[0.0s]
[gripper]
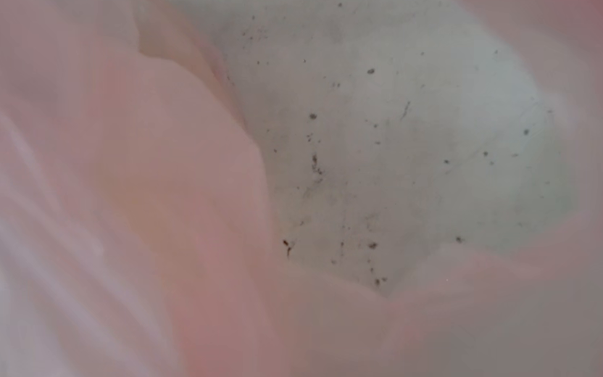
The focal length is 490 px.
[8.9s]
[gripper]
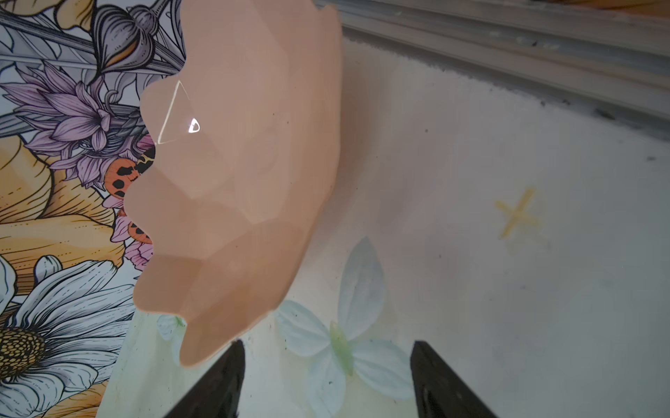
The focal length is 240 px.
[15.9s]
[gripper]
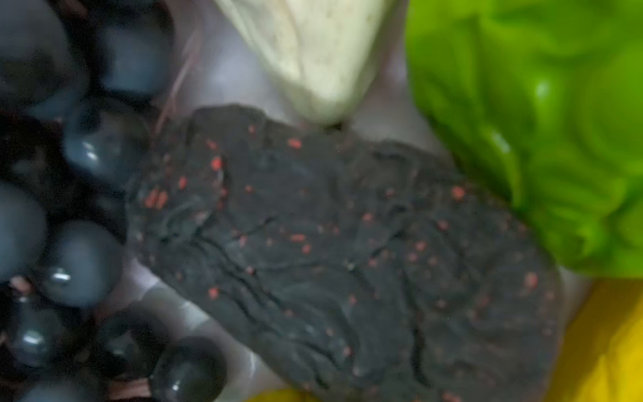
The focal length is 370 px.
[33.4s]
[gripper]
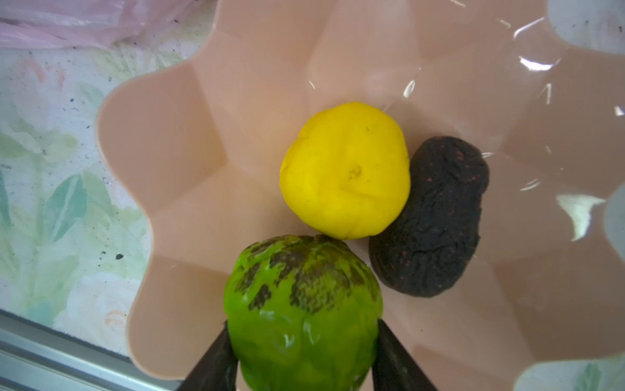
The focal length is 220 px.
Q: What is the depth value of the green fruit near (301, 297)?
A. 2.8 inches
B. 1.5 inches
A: A
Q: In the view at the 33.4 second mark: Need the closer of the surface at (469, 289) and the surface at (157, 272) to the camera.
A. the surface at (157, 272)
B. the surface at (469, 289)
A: A
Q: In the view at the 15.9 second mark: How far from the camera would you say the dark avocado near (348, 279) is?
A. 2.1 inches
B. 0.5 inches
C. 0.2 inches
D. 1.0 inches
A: A
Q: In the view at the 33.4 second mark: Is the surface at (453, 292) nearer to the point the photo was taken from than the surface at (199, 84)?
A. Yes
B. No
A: B
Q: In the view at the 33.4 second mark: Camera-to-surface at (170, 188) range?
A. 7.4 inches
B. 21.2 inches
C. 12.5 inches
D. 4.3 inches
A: D
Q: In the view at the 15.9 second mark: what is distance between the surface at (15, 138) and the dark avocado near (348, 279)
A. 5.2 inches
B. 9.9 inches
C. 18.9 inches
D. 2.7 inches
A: D
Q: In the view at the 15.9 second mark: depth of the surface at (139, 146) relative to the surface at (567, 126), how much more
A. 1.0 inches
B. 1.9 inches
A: A
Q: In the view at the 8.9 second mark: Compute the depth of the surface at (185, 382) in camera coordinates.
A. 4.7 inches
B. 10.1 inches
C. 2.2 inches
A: B
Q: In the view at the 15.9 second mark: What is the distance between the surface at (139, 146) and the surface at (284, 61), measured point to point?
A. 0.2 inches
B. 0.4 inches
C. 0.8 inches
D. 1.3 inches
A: D
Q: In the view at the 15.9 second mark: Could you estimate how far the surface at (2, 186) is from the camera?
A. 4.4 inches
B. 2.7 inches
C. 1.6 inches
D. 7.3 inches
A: B
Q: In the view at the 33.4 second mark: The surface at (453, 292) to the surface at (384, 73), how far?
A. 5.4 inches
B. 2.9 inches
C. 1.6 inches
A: A
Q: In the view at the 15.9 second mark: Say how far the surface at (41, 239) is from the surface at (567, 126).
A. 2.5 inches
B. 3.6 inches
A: B
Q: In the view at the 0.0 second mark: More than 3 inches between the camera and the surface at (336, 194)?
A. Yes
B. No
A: A
